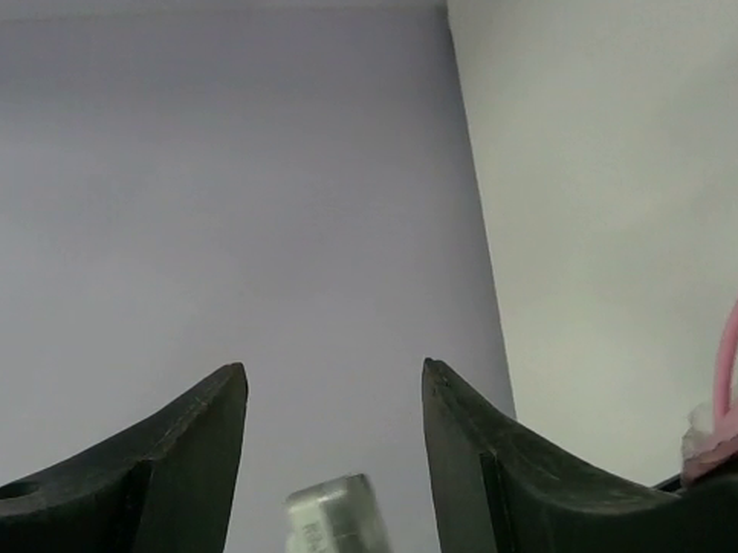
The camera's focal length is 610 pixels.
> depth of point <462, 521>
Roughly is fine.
91 mm.
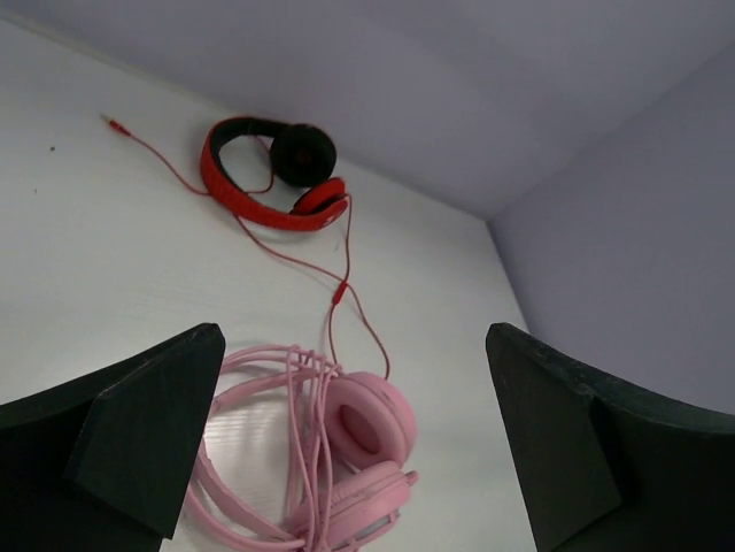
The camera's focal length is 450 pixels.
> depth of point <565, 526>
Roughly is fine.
92 mm.
